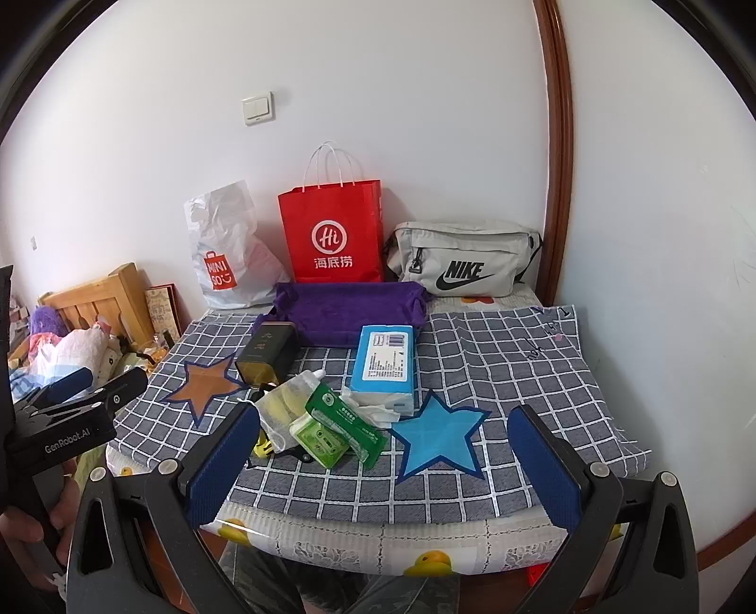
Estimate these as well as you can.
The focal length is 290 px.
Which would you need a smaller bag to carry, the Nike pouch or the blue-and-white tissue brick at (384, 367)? the blue-and-white tissue brick
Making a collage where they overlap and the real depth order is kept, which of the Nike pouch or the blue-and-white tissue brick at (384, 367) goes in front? the blue-and-white tissue brick
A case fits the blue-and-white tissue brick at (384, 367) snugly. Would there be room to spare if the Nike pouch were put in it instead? no
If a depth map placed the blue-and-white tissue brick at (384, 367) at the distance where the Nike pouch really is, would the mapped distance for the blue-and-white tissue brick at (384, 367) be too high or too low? too high
